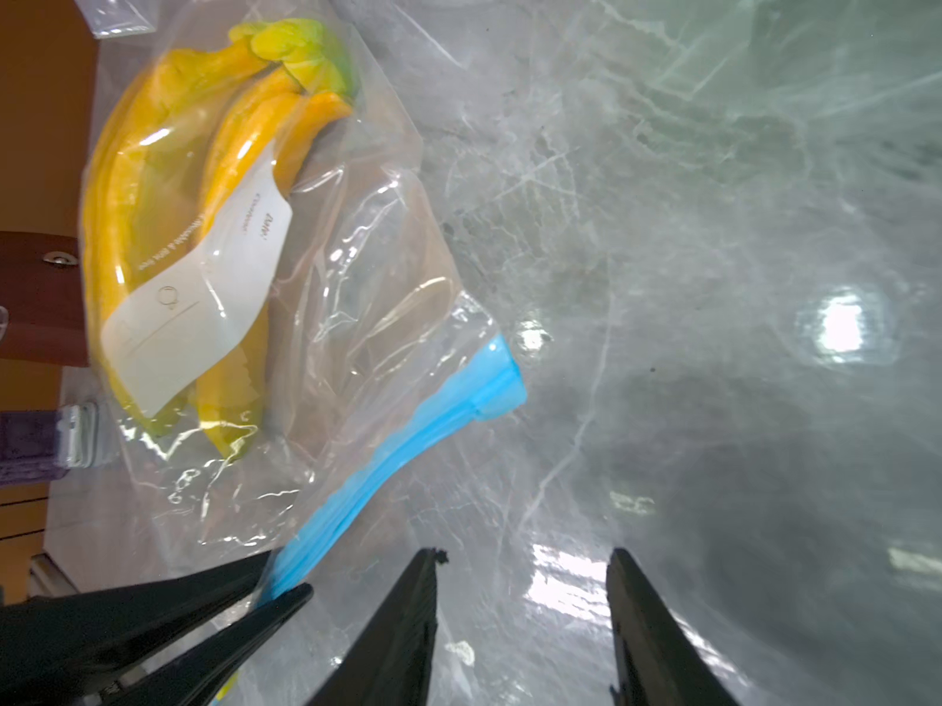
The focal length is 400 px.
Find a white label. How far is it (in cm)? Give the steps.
Pixel: (183, 319)
Endpoints: (123, 384), (288, 205)
Span in the image = sqrt((288 - 123)^2 + (384 - 205)^2) = 243 px
Physical span: about 11.2 cm
Depth = focal length * physical span / span in the image = 400 * 11.2 / 243 = 18.4 cm
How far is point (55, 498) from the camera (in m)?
0.463
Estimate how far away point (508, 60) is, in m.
0.161
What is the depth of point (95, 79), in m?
0.527
